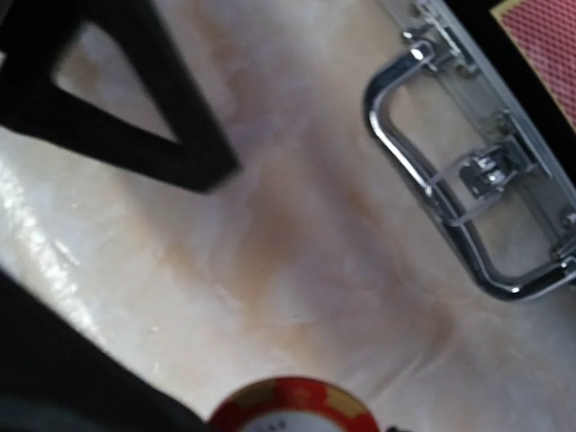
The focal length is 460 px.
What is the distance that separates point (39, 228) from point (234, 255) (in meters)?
0.077

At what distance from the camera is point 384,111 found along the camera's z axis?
170mm

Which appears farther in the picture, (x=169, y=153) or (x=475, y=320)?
(x=475, y=320)

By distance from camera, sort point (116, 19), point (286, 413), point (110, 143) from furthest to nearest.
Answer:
1. point (110, 143)
2. point (116, 19)
3. point (286, 413)

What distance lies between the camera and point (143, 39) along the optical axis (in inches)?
4.38

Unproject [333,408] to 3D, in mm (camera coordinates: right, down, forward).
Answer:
(10, 38, 87)

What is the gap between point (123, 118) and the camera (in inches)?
6.68

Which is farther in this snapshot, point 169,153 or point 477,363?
point 477,363

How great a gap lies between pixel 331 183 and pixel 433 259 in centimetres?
5.0

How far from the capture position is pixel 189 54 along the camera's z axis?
0.565 ft

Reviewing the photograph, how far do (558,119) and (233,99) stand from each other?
0.123m

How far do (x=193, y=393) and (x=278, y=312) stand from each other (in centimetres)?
4.6

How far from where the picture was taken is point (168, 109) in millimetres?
123

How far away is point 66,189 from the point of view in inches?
6.57

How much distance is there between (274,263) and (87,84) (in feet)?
0.332

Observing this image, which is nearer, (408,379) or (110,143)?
(110,143)

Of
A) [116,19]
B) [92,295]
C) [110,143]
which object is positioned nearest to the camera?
[116,19]

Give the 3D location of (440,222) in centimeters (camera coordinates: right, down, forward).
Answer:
(5.8, 0.2, 16.6)

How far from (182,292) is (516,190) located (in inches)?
5.48

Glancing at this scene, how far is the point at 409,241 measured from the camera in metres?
0.175

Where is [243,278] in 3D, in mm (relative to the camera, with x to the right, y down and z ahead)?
(-15, 23, 170)

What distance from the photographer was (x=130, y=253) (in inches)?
6.60

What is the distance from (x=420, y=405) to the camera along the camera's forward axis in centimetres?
17.3
